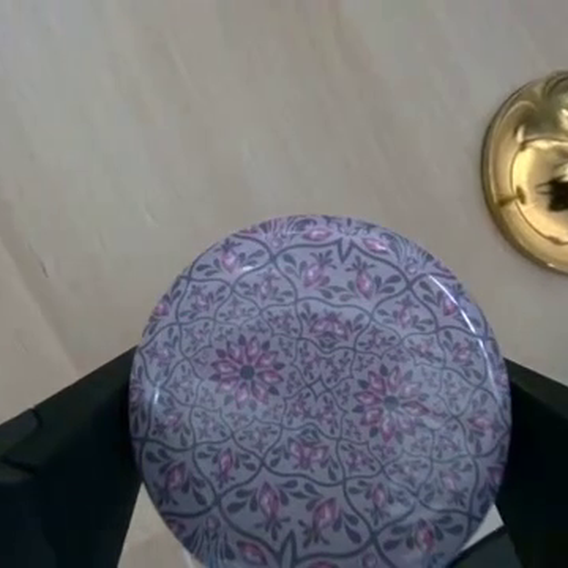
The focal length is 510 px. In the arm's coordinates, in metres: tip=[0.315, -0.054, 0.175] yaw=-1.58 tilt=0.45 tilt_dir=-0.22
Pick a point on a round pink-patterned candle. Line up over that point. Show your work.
Round pink-patterned candle: pixel (319, 379)
Where the gripper would land: (315, 366)
Error right in the picture ≈ -0.006 m
Error up in the picture ≈ 0.001 m
Picture right, in the arm's axes = (cos(yaw), sin(yaw)) = (cos(-1.58), sin(-1.58)) = (-0.009, -1.000)
Picture up, in the arm's axes = (-sin(yaw), cos(yaw)) = (1.000, -0.009)
Move = error right × picture right + error up × picture up = -0.006 × (-0.009, -1.000) + 0.001 × (1.000, -0.009) = (0.001, 0.006) m
Goal = tip + move = (0.315, -0.054) + (0.001, 0.006) = (0.316, -0.048) m
Distance to move = √(0.001² + 0.006²) = 0.006 m
Lined up already (within 0.02 m)? 0.006 < 0.02, so yes
